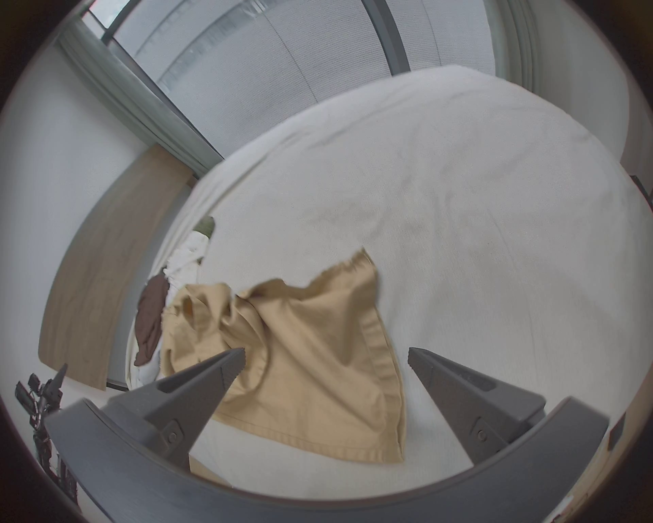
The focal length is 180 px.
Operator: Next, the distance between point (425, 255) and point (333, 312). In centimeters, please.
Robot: 12.3
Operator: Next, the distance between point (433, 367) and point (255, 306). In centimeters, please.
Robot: 21.1
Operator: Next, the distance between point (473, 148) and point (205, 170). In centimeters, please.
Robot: 154.7
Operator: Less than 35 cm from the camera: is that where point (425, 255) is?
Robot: Yes
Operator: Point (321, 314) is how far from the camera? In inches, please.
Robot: 7.3
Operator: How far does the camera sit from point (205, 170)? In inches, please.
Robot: 42.8
